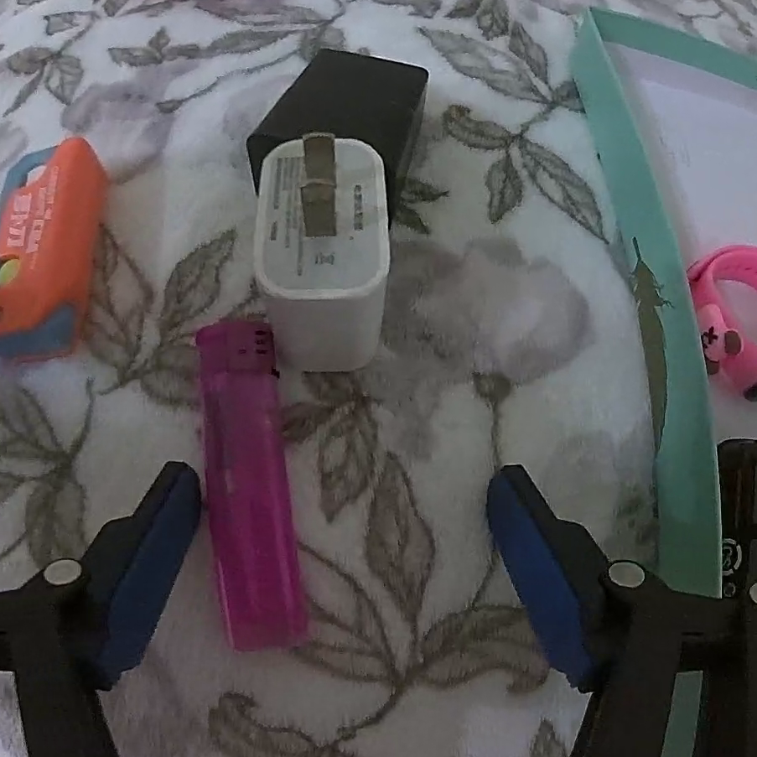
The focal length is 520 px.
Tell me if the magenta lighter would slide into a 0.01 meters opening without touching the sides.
no
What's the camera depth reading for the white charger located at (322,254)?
approximately 0.10 meters
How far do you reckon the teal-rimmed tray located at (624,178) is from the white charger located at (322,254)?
approximately 0.11 meters
